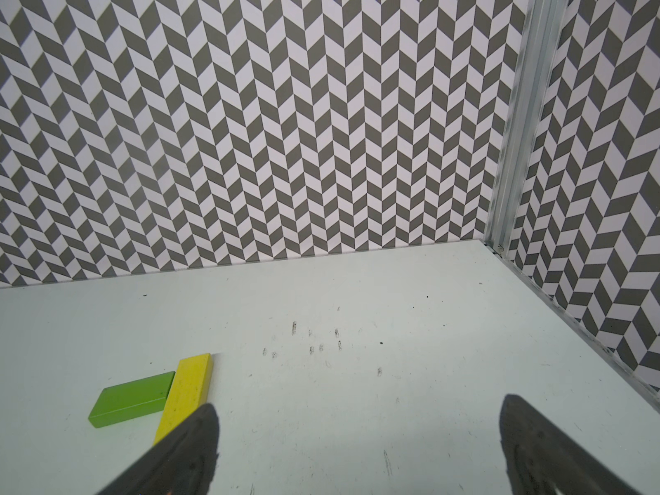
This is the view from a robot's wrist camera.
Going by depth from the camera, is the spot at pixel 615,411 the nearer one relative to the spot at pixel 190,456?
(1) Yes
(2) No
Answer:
(2) No
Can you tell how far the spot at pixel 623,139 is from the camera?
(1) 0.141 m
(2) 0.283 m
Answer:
(2) 0.283 m
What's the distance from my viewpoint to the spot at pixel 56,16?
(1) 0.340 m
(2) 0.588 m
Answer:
(1) 0.340 m
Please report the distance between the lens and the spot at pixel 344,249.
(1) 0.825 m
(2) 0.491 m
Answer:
(2) 0.491 m
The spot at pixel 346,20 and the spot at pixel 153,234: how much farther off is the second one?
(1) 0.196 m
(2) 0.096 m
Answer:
(2) 0.096 m
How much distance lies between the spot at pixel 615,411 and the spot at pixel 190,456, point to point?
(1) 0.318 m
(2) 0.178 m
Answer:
(1) 0.318 m
